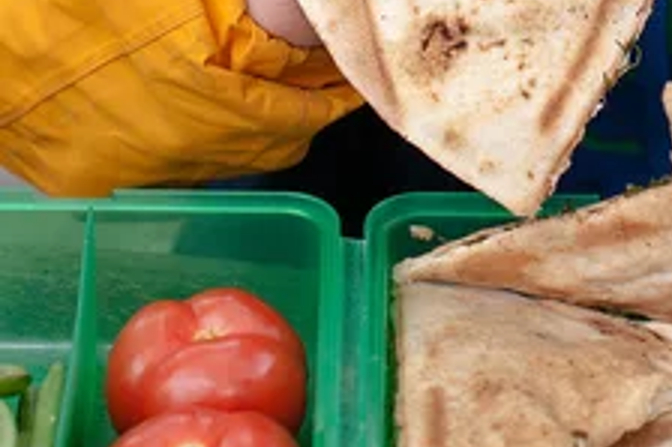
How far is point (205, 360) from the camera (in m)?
0.80
